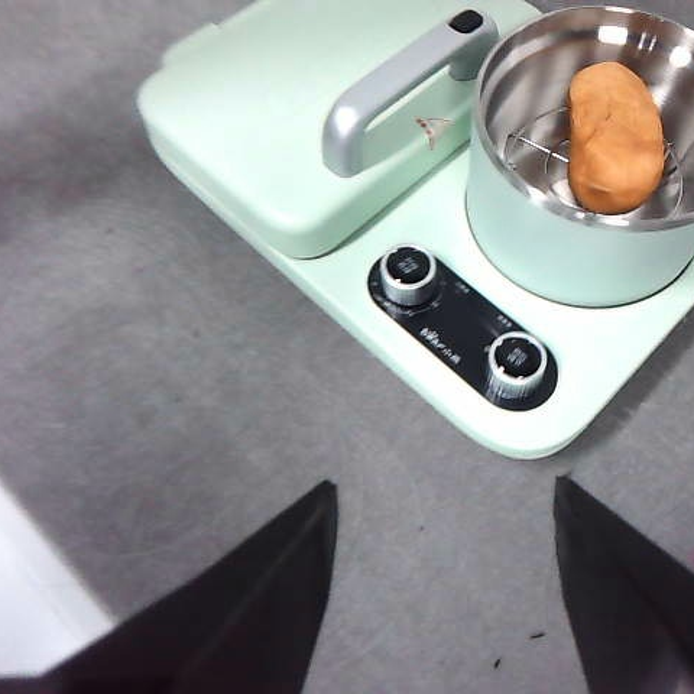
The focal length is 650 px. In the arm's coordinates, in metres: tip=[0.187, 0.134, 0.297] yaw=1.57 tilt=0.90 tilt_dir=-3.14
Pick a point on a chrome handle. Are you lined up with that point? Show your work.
Chrome handle: pixel (389, 88)
Spot straight below the gripper: (442, 651)
Gap right in the picture: about -0.032 m
Gap up in the picture: about 0.278 m
Picture right, in the arm's axes = (cos(yaw), sin(yaw)) = (cos(1.57), sin(1.57)) = (0.001, 1.000)
Picture up, in the arm's axes = (-sin(yaw), cos(yaw)) = (-1.000, 0.001)
Move = gap right * picture right + gap up * picture up = -0.032 * (0.001, 1.000) + 0.278 * (-1.000, 0.001) = (-0.278, -0.032) m
New position = tip + move = (0.187, 0.134) + (-0.278, -0.032) = (-0.091, 0.102) m
Length of the move = sqrt((-0.278)^2 + (-0.032)^2) = 0.280 m
Lined up (within 0.02 m)? 0.280 >= 0.02, so no
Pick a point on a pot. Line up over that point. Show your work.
Pot: pixel (586, 233)
Spot straight below the gripper: (442, 651)
Gap right in the picture: about 0.072 m
Gap up in the picture: about 0.183 m
Picture right, in the arm's axes = (cos(yaw), sin(yaw)) = (cos(1.57), sin(1.57)) = (0.001, 1.000)
Picture up, in the arm's axes = (-sin(yaw), cos(yaw)) = (-1.000, 0.001)
Move = gap right * picture right + gap up * picture up = 0.072 * (0.001, 1.000) + 0.183 * (-1.000, 0.001) = (-0.183, 0.072) m
New position = tip + move = (0.187, 0.134) + (-0.183, 0.072) = (0.004, 0.206) m
Length of the move = sqrt((-0.183)^2 + 0.072^2) = 0.197 m
Lined up already (within 0.02 m)? 0.197 >= 0.02, so no
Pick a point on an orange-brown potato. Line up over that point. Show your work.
Orange-brown potato: pixel (615, 133)
Spot straight below the gripper: (442, 651)
Gap right in the picture: about 0.089 m
Gap up in the picture: about 0.235 m
Picture right, in the arm's axes = (cos(yaw), sin(yaw)) = (cos(1.57), sin(1.57)) = (0.001, 1.000)
Picture up, in the arm's axes = (-sin(yaw), cos(yaw)) = (-1.000, 0.001)
Move = gap right * picture right + gap up * picture up = 0.089 * (0.001, 1.000) + 0.235 * (-1.000, 0.001) = (-0.235, 0.089) m
New position = tip + move = (0.187, 0.134) + (-0.235, 0.089) = (-0.048, 0.223) m
Length of the move = sqrt((-0.235)^2 + 0.089^2) = 0.251 m
Lined up already (within 0.02 m)? 0.251 >= 0.02, so no
